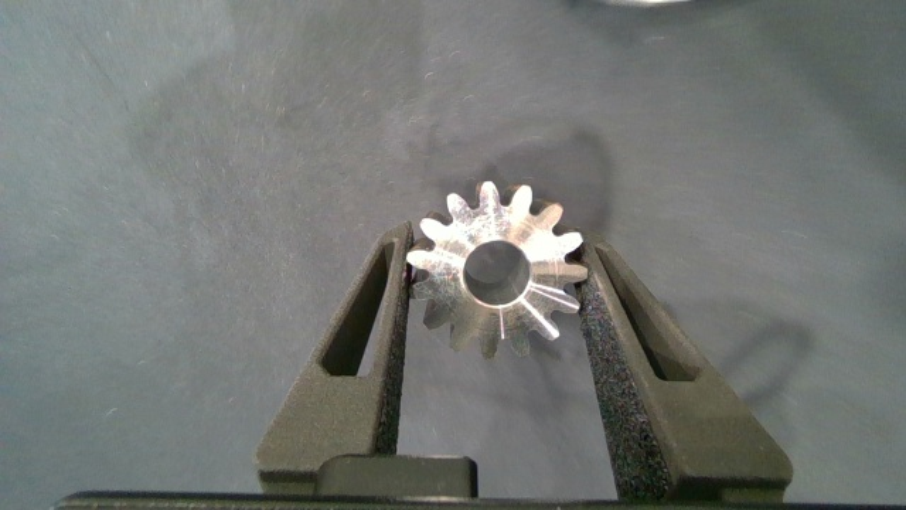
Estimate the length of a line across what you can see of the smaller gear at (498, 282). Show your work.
Actual size ≈ 3.7 cm
Endpoints: (485, 181), (506, 339)
Apparent size = √((506 - 485)² + (339 - 181)²) = 159 px
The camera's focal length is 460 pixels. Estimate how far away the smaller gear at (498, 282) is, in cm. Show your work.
Distance from the camera = focal length · actual size / apparent size = 460 · 3.7 / 159 = 10.7 cm
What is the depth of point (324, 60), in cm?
16.2
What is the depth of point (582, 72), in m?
0.157
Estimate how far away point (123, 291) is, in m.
0.181
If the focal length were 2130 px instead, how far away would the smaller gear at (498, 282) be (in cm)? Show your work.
Distance from the camera = focal length · actual size / apparent size = 2130 · 3.7 / 159 = 49.6 cm
